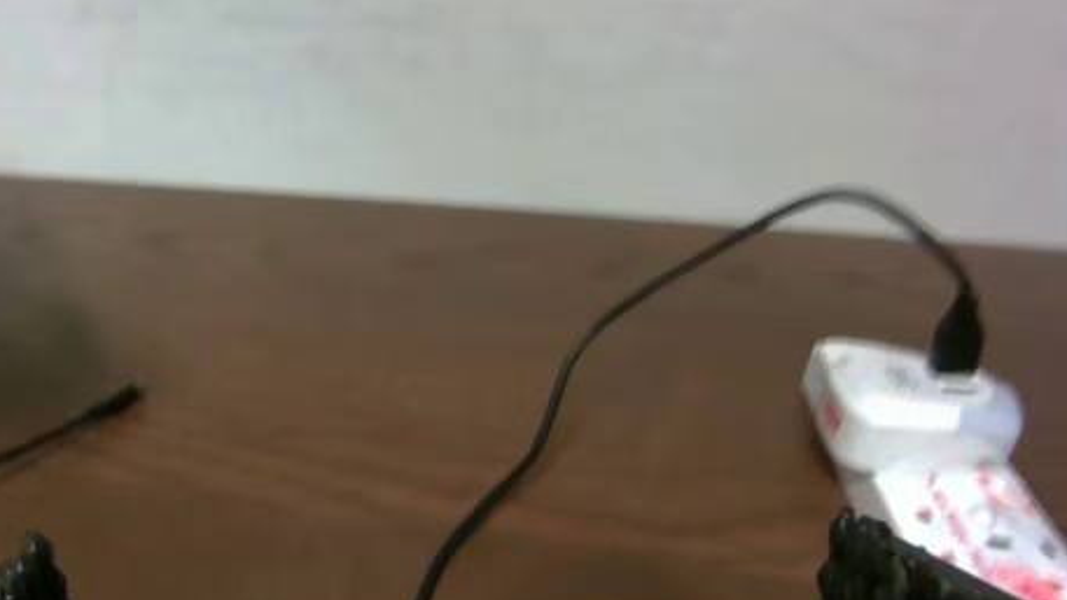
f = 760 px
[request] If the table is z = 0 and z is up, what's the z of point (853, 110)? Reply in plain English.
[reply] Its height is 0.091 m.
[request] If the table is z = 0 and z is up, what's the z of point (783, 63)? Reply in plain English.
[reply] Its height is 0.121 m.
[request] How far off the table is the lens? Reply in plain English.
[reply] The camera is at 0.243 m.
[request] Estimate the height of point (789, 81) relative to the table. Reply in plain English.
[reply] It's 0.109 m up.
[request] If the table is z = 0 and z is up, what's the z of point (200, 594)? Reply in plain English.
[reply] Its height is 0.000 m.
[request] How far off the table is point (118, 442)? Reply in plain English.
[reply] It's 0.000 m up.
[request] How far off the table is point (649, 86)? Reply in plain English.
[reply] Its height is 0.101 m.
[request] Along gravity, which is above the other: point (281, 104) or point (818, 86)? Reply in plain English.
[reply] It's point (818, 86).
